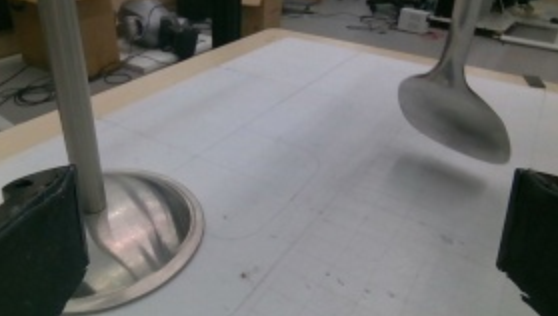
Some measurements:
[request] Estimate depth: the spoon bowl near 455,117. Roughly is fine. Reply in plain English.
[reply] The camera depth at the spoon bowl near 455,117 is 37 centimetres.
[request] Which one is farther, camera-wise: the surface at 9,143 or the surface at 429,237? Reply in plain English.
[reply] Between the surface at 9,143 and the surface at 429,237, the object deeper in the scene is the surface at 9,143.
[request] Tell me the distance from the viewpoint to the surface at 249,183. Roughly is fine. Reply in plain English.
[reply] From the viewpoint of this photo, the surface at 249,183 is 36 centimetres away.
